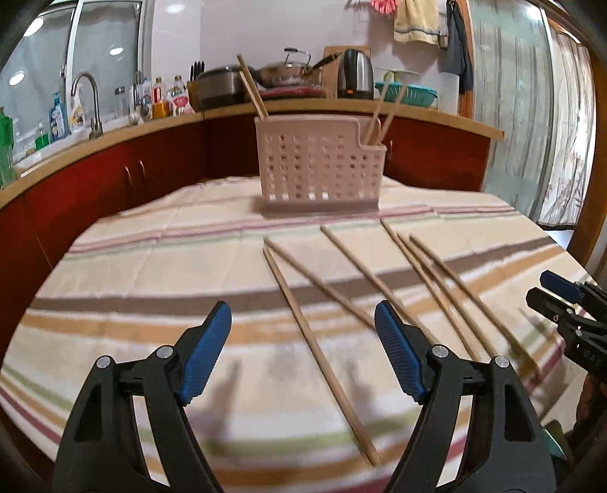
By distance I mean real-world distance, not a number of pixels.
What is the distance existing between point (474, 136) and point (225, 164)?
95.8cm

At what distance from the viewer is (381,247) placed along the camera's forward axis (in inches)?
10.96

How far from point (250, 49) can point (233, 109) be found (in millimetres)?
778

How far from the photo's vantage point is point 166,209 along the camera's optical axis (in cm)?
38.7

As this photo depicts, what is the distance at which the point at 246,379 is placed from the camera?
14.4 centimetres

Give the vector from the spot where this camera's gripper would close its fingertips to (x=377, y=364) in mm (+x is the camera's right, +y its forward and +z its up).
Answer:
(55, 21, -54)

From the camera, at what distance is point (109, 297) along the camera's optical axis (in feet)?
0.648

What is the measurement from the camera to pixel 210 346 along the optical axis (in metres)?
0.086

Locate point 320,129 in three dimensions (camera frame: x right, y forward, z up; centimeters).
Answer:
(2.1, 27.5, 14.8)

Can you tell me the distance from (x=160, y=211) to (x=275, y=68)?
0.814 m

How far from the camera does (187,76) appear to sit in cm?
98.4

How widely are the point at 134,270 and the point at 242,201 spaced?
224mm

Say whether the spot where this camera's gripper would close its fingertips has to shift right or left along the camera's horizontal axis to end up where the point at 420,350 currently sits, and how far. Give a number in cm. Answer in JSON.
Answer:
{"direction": "right", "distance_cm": 4.4}

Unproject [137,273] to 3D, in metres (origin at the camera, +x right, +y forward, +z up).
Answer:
(-0.207, 0.236, -0.036)

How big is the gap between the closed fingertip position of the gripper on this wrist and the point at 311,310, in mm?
73

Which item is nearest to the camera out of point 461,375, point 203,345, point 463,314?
point 461,375

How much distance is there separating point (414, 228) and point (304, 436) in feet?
0.973

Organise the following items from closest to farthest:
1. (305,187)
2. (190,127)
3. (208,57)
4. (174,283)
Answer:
1. (174,283)
2. (305,187)
3. (190,127)
4. (208,57)

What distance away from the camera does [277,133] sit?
0.277m

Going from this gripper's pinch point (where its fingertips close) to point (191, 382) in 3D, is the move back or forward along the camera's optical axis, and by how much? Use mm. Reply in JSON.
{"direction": "back", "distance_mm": 68}

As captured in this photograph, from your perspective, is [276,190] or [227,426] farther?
[276,190]

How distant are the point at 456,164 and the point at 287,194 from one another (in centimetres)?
60.2

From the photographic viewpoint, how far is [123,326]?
0.169 meters

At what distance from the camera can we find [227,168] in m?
0.941

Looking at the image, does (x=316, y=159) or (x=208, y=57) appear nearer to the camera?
(x=316, y=159)

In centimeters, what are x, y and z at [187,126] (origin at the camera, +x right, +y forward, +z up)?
(-46.7, 76.6, 47.6)
